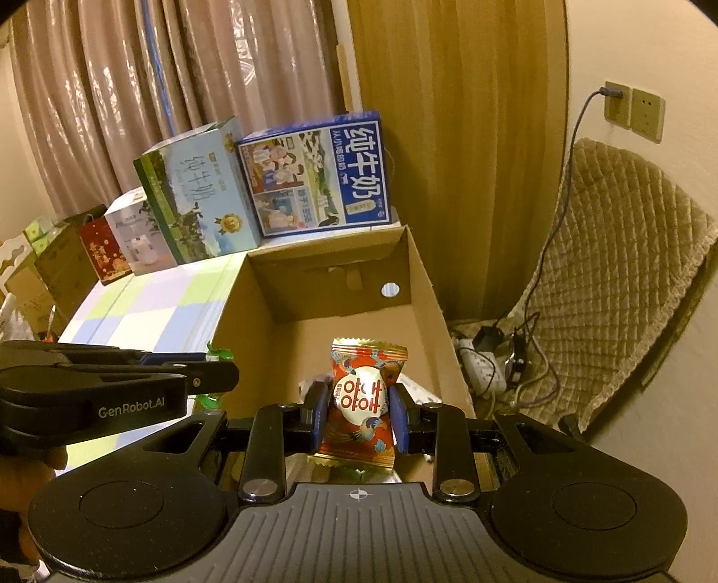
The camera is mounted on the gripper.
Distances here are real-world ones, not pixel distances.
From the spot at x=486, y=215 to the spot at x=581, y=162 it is 11.4 inches.
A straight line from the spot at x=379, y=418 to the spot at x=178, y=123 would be 62.2 inches long.
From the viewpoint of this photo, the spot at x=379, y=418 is 5.1 inches away.
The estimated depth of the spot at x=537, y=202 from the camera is 29.7 inches.
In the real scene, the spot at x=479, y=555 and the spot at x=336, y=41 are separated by 60.2 inches, point to point.
